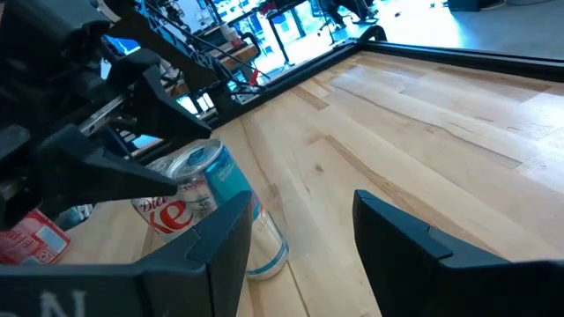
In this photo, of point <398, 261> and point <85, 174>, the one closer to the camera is point <398, 261>.
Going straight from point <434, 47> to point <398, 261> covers 55 centimeters.
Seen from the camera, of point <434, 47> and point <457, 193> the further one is point <434, 47>.
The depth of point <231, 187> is 24 centimeters.
